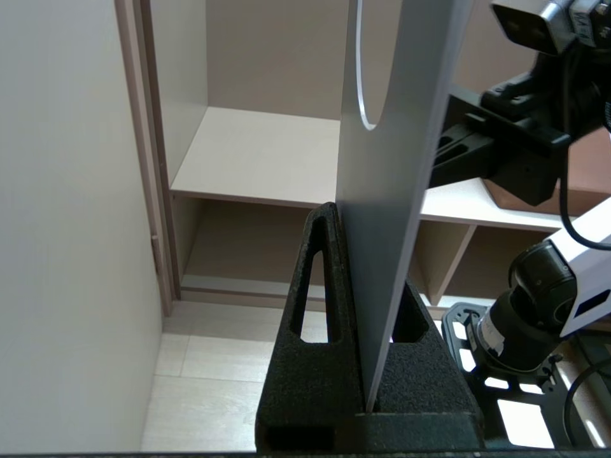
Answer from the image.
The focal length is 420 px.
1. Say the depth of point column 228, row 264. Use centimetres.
127.1
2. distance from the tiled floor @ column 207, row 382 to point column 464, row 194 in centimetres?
84.8
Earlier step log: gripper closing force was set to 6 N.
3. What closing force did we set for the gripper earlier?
The gripper closing force was set to 6 N.
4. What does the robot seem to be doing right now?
It seems to be handling a flat grey panel near some open shelving, though the end goal isn't clear.
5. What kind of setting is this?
It's indoors, by a light-coloured cabinet or shelf unit above a pale floor.
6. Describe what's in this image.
A black gripper holds a flat grey panel with a rounded cutout in front of pale open shelving, with black and white robot hardware and cables on the right.
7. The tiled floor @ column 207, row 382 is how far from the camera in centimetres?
104.9
